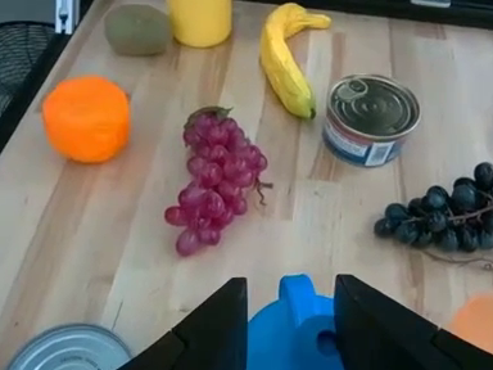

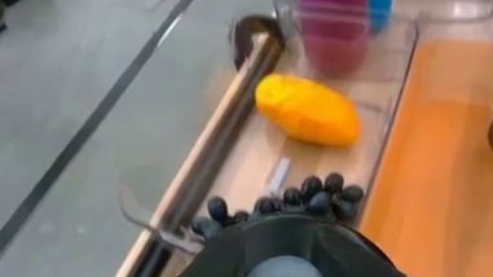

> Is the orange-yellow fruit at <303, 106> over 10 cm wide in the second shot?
no
